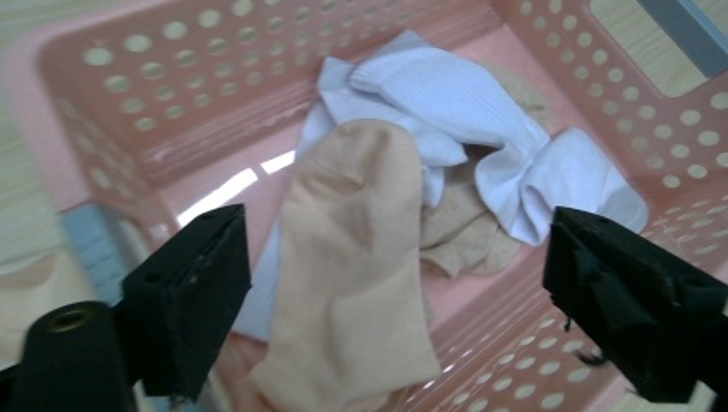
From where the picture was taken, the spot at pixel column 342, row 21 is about 0.207 m away.
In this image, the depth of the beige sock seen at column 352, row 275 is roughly 0.168 m.
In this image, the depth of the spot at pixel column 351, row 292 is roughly 0.165 m.
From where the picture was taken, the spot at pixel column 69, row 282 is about 0.179 m away.
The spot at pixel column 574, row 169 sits 0.230 m from the camera.
